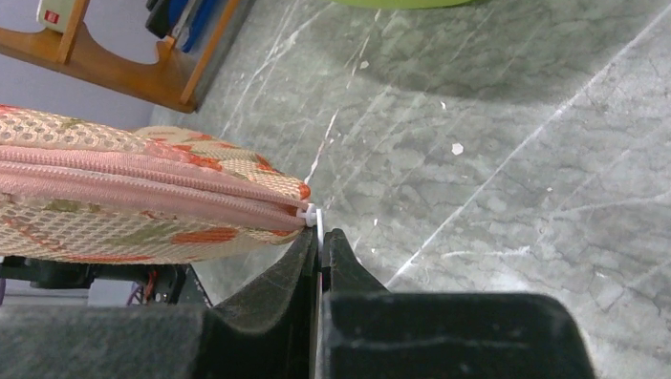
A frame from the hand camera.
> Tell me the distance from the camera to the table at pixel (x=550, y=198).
18.1 centimeters
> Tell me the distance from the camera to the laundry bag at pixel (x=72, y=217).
12.0 centimeters
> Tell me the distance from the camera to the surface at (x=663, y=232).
14.8 centimeters
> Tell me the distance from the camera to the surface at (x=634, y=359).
14.7 centimeters
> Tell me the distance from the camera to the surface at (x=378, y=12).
30.1 centimeters
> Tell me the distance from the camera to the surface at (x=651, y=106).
15.9 centimeters
